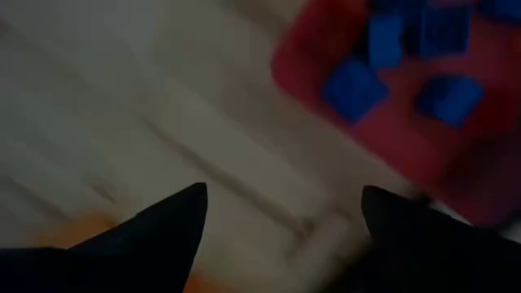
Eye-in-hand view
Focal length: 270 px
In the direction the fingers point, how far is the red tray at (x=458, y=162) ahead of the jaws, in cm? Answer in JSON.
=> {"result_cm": 11.2}
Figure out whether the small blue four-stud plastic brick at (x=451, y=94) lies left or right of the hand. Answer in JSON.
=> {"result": "right"}
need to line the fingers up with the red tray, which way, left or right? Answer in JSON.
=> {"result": "right"}
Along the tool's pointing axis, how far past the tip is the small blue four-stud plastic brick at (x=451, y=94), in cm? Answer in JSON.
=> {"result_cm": 9.3}
